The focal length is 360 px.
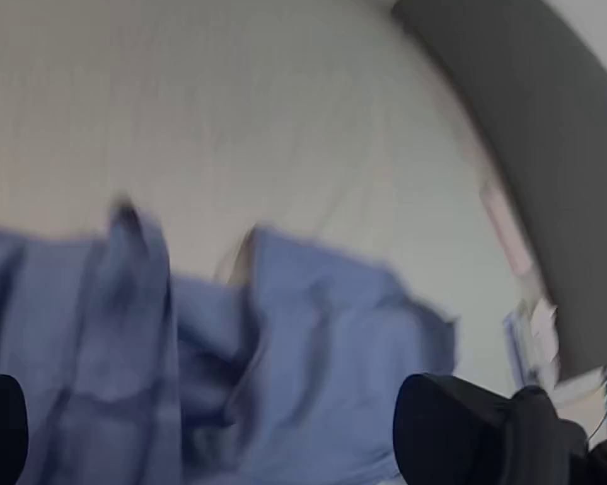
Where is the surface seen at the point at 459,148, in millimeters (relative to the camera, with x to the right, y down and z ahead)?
(425, -235, 893)

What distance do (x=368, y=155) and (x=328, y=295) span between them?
23.2 centimetres

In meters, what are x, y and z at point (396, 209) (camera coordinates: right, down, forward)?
(0.113, -0.038, 0.428)

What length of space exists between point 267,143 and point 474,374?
1.326 ft

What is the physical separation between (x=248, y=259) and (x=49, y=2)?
0.823ft

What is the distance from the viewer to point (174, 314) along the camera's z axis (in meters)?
0.167

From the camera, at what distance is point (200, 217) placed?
216 millimetres

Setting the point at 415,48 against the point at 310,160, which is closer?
the point at 310,160

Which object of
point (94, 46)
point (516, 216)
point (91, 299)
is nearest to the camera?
point (91, 299)

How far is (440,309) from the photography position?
42.3 centimetres

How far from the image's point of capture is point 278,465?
0.182 meters

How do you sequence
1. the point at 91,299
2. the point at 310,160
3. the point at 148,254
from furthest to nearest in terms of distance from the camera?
the point at 310,160 → the point at 148,254 → the point at 91,299

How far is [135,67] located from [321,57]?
0.330 m

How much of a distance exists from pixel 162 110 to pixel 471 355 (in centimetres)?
47.1

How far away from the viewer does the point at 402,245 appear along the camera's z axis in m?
0.404

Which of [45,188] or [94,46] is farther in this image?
[94,46]

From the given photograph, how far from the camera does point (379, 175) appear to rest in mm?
433

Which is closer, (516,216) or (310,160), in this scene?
(310,160)

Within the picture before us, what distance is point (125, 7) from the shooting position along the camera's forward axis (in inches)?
9.32

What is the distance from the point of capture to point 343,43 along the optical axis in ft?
1.955

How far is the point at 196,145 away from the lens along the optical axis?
23.5 cm

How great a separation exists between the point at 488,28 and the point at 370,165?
3.416ft

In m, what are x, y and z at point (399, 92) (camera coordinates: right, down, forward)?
(0.218, -0.309, 0.711)
